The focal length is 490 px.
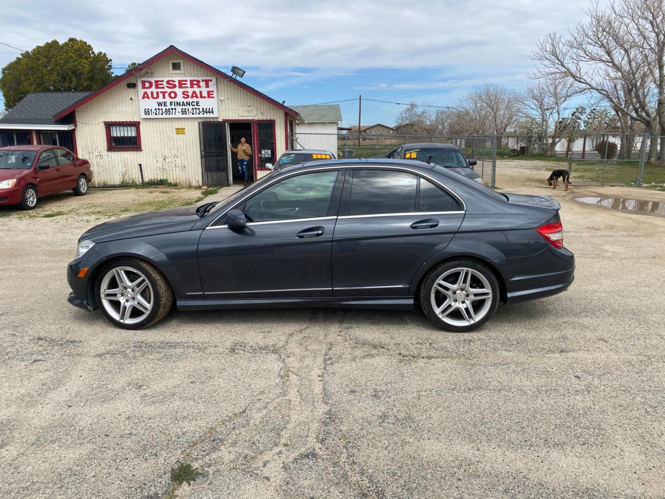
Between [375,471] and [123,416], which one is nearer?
[375,471]

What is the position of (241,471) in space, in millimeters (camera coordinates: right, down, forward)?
(-497, 1213, 2695)

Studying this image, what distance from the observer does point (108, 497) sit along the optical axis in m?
2.50

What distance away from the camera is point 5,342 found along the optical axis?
14.4 feet

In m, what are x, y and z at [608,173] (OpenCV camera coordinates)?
(13.04, -3.61, 23.22)

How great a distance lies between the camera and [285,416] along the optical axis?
3209 millimetres

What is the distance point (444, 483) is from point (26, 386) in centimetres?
302

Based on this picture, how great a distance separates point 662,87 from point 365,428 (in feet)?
93.4

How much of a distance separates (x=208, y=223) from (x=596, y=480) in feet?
11.5

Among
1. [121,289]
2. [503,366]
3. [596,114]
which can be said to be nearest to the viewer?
[503,366]

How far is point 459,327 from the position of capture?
450 cm

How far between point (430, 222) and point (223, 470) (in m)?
2.69

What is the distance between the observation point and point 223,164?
60.4ft

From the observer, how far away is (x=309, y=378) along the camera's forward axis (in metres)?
3.70

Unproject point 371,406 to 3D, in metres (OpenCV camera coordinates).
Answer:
(0.26, 1.06, 3.31)

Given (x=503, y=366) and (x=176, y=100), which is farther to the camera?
(x=176, y=100)

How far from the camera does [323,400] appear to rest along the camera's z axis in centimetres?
339

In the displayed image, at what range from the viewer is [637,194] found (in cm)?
1557

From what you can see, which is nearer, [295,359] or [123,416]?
[123,416]

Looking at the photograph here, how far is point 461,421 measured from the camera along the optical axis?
313 cm

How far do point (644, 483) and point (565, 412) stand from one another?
68 centimetres

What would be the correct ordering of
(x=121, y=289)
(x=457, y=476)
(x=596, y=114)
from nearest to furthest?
1. (x=457, y=476)
2. (x=121, y=289)
3. (x=596, y=114)

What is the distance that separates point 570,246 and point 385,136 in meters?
10.2
